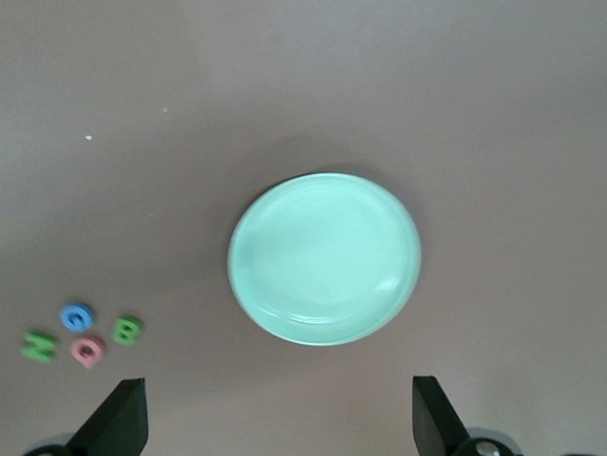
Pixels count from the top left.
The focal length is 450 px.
farther of point (90, 261) and point (368, 408): point (368, 408)
the pale green plate near (326, 258) depth value: 19.6 inches
point (217, 240) distance from lens: 19.3 inches
point (131, 60) distance from viewpoint: 16.7 inches
